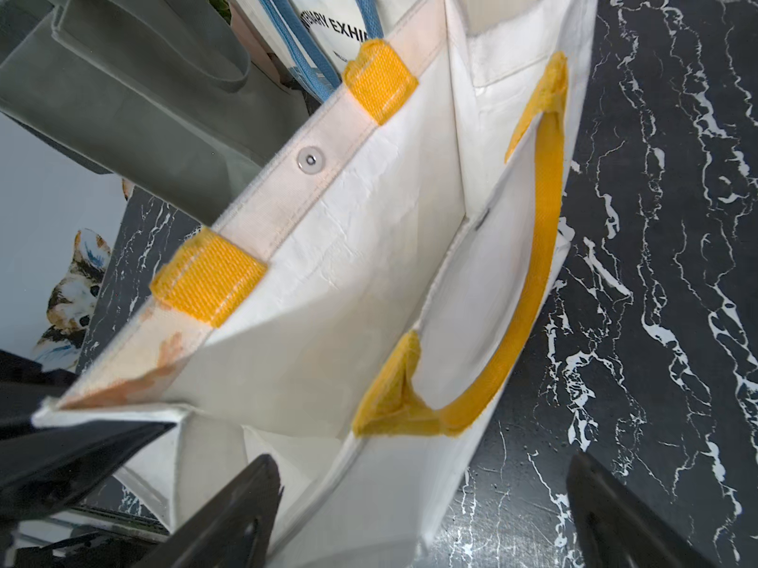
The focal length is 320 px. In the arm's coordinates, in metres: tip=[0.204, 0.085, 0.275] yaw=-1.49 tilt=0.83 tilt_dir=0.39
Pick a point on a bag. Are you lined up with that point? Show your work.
Bag: pixel (415, 156)
Where the gripper would land if it went straight down: (508, 420)
Error right in the picture ≈ -0.032 m
Error up in the picture ≈ 0.163 m
Picture right, in the arm's axes = (cos(yaw), sin(yaw)) = (cos(-1.49), sin(-1.49)) = (0.081, -0.997)
Picture up, in the arm's axes = (-sin(yaw), cos(yaw)) = (0.997, 0.081)
Move = error right × picture right + error up × picture up = -0.032 × (0.081, -0.997) + 0.163 × (0.997, 0.081) = (0.160, 0.045) m
New position = tip + move = (0.204, 0.085) + (0.160, 0.045) = (0.364, 0.130) m
Distance to move = √(0.160² + 0.045²) = 0.166 m
Lined up (within 0.02 m)? 0.166 ≥ 0.02, so no
